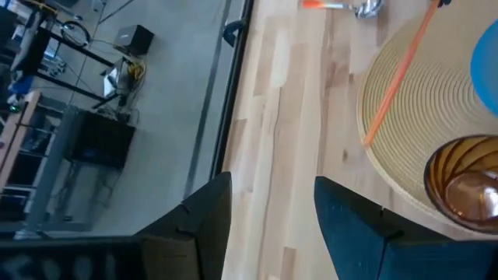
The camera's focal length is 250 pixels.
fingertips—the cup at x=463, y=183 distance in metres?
0.326 meters

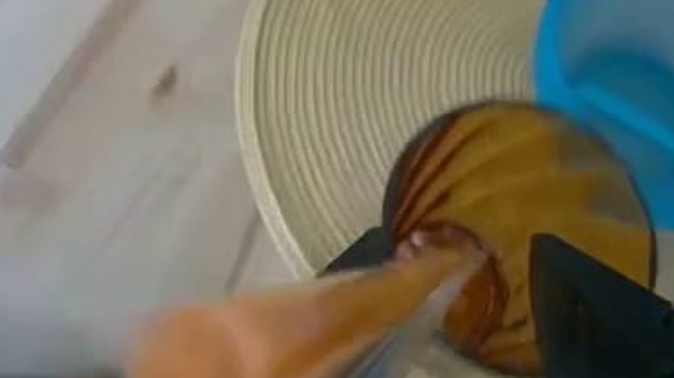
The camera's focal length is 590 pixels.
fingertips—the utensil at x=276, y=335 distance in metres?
0.051 meters

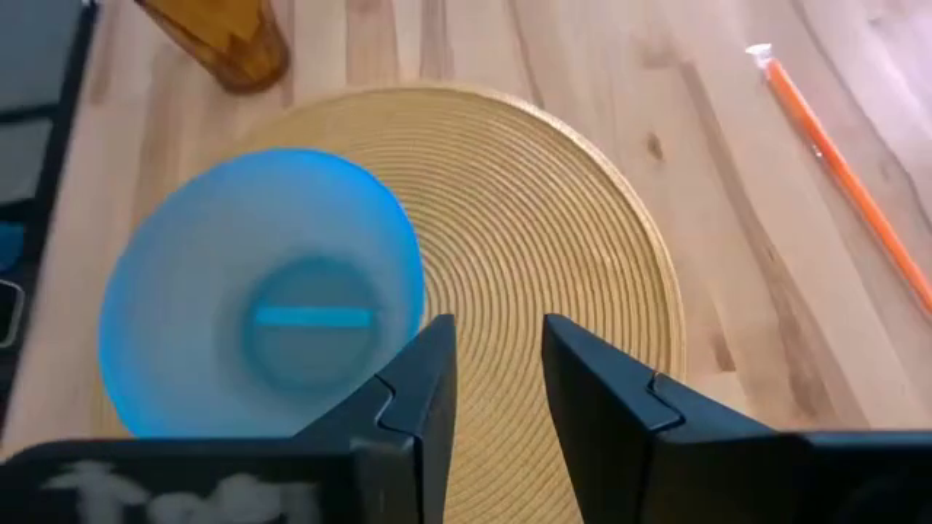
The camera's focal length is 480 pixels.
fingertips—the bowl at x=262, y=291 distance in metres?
0.244 meters

